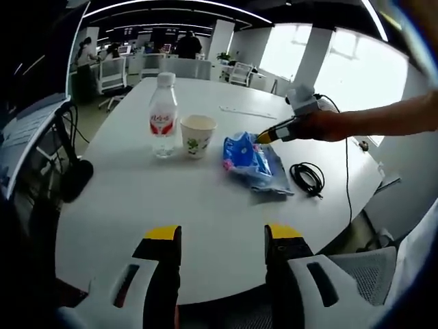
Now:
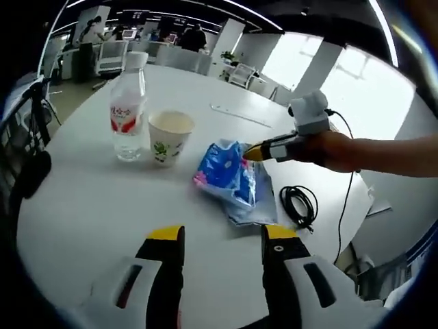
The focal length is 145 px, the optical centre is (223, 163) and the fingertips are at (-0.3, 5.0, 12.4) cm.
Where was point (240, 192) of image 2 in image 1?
[260, 168]
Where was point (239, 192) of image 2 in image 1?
[259, 168]
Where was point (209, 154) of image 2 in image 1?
[226, 146]
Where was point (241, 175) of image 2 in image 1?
[257, 156]
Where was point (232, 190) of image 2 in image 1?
[256, 166]
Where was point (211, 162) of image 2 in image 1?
[230, 151]
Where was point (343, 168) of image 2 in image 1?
[336, 138]
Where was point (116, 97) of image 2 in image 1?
[151, 108]
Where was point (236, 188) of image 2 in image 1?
[258, 165]
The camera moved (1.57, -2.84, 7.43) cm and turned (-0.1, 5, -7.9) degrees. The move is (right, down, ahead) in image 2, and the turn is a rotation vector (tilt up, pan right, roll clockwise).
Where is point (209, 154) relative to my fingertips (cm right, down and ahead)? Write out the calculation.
In image 1: (226, 146)
Lens distortion: small
With the camera's turn undone = (226, 146) rotated by (0.1, -5, 7.9) degrees = (216, 145)
Shift in y = 145 - 154 = -9 px, too small to triangulate
Depth by eye ~ 27.5 cm
Right of the camera = (x - centre x) * depth / focal length = (209 - 223) * 27.5 / 145 = -2.7 cm
Down from the camera = (y - centre y) * depth / focal length = (154 - 163) * 27.5 / 145 = -1.7 cm
Offset = (right, down, depth) - fingertips = (-2.7, -1.7, 27.5) - (-0.3, 5.0, 12.4) = (-2.4, -6.7, 15.1) cm
Between the fingers? no
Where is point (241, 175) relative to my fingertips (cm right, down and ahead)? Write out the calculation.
In image 1: (257, 156)
Lens distortion: too large to triangulate
Depth by eye ~ 25.1 cm
Right of the camera = (x - centre x) * depth / focal length = (241 - 223) * 25.1 / 145 = 3.1 cm
Down from the camera = (y - centre y) * depth / focal length = (175 - 163) * 25.1 / 145 = 2.1 cm
Offset = (right, down, depth) - fingertips = (3.1, 2.1, 25.1) - (-0.3, 5.0, 12.4) = (3.4, -2.9, 12.7) cm
Between the fingers? no
